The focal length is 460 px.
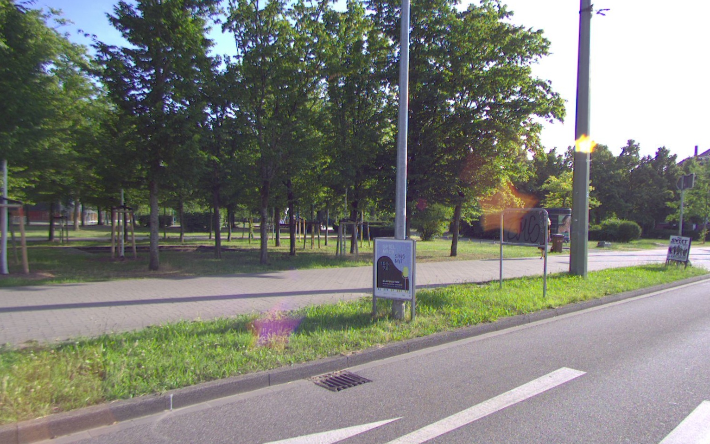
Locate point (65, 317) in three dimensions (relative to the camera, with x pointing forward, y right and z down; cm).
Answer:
(592, -374, 119)

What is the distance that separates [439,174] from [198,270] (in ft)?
29.7

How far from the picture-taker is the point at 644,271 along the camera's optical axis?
1392 centimetres

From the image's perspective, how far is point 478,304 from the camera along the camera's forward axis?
317 inches

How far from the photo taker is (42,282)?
8.32 meters

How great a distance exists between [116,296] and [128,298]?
0.26m

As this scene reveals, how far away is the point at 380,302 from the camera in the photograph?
24.7ft

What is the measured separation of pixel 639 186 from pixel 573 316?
67.8 m

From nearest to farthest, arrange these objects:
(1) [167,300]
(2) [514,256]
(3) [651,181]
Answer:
(1) [167,300], (2) [514,256], (3) [651,181]

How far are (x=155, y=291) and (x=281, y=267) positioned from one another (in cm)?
442

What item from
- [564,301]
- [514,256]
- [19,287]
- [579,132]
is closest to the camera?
[19,287]

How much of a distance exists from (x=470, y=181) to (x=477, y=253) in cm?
442

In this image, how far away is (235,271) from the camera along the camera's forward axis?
10.9m

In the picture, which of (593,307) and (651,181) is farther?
(651,181)

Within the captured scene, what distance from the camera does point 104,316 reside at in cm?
607

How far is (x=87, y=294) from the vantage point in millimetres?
7487

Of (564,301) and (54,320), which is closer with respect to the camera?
(54,320)

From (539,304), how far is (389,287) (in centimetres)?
313

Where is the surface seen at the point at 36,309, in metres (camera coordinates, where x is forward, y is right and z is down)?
(6.30, -4.38, 1.16)

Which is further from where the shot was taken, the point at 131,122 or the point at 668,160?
the point at 668,160

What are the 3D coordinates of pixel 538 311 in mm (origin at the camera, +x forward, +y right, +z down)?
(7916, 3172, 1493)

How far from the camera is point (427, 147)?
51.2 feet

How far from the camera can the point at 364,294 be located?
27.6 ft
